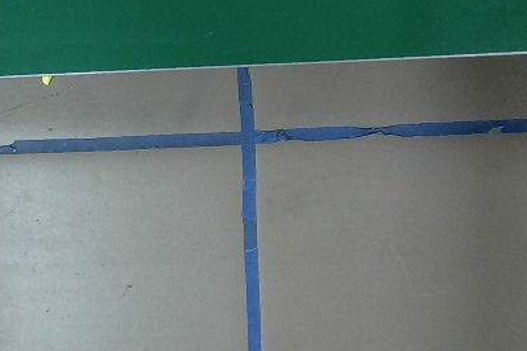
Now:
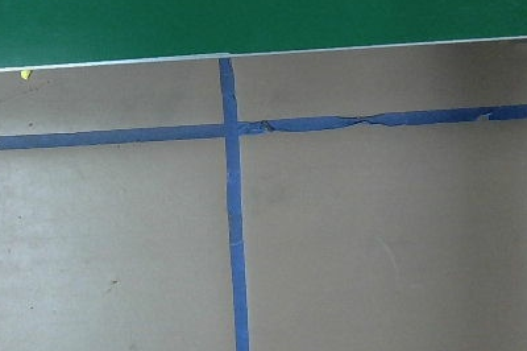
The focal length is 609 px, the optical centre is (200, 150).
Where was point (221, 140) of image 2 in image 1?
[238, 148]
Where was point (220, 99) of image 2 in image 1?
[238, 108]
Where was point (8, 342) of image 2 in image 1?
[22, 344]
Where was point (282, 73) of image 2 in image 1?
[299, 83]
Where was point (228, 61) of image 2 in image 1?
[246, 70]
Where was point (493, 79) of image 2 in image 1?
[505, 93]
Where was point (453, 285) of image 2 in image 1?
[464, 295]
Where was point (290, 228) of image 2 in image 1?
[304, 236]
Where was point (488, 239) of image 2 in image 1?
[498, 250]
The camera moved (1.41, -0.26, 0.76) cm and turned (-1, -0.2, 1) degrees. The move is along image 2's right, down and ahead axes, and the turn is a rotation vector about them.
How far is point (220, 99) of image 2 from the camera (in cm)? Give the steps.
In image 1: (238, 108)
Lens distortion: small
With the camera's turn undone = (238, 108) rotated by (1, 0.2, -1) degrees = (239, 97)
Disparity in x = 239 − 220 = 19 px
Pixels from centre = 239 − 200 = 39 px
Depth = (focal length × move right − pixels from centre × move ahead) ÷ disparity = (609 × 1.41 − 39 × 0.76) ÷ 19 = (858.69 − 29.64) ÷ 19 = 829.05 ÷ 19 = 43.6 cm
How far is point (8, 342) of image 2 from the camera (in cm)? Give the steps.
In image 1: (22, 344)
Lens distortion: small
With the camera's turn undone = (22, 344) rotated by (1, 0.2, -1) degrees = (29, 335)
Disparity in x = 29 − 8 = 21 px
Pixels from centre = 29 − 200 = -171 px
Depth = (focal length × move right − pixels from centre × move ahead) ÷ disparity = (609 × 1.41 − (-171) × 0.76) ÷ 21 = (858.69 − (-129.96)) ÷ 21 = 988.65 ÷ 21 = 47.1 cm
